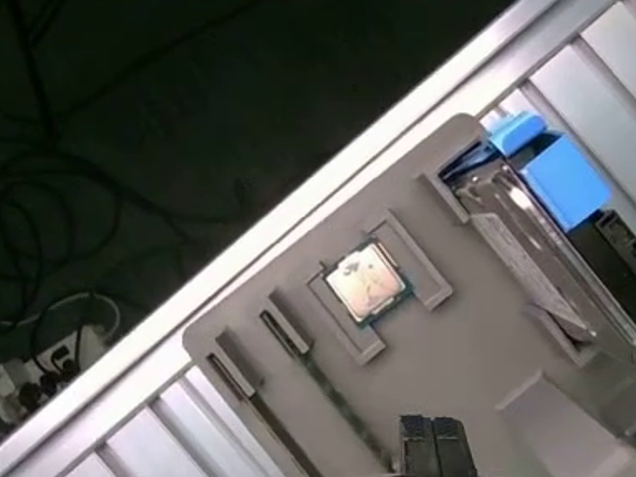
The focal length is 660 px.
Question: check: width of the processor chip at (365,280) < 5.5 centimeters? True or false?
Answer: true

Question: camera to the processor chip at (365,280) distance pls
Answer: ~35.5 centimeters

